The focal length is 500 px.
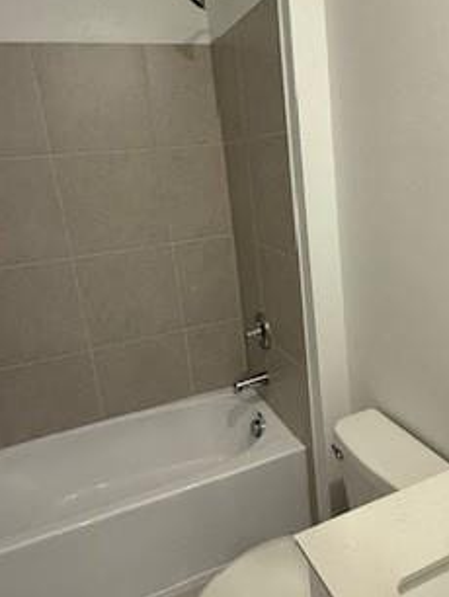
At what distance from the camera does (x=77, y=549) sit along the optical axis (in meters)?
1.71

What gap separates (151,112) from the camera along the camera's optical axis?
6.84 feet

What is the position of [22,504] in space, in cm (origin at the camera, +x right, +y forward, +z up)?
(-80, 220, -84)

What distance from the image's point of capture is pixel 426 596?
76 centimetres

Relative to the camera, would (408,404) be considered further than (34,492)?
No

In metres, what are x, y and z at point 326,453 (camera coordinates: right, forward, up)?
(0.36, 1.68, -0.53)

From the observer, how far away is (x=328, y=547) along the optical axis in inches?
32.3

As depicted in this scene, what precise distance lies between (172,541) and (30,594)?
17.7 inches

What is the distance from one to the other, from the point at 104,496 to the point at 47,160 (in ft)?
4.66

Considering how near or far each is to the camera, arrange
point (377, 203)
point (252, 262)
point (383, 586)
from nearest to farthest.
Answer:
1. point (383, 586)
2. point (377, 203)
3. point (252, 262)

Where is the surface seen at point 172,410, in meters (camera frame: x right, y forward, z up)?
(-0.21, 2.36, -0.51)

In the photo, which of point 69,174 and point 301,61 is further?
point 69,174

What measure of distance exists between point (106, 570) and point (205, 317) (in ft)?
3.46

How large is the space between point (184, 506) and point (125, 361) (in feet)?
2.42

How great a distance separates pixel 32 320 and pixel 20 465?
607 mm

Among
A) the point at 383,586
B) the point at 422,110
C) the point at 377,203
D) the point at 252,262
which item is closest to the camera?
the point at 383,586

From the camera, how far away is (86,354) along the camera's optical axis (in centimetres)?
224

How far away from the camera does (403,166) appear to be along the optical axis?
1134 millimetres

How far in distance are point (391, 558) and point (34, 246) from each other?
1.77 metres

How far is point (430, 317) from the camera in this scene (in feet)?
3.76

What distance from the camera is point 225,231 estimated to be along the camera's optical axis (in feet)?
7.41

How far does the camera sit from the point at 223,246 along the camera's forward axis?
7.46ft

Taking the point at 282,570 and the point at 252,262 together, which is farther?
the point at 252,262
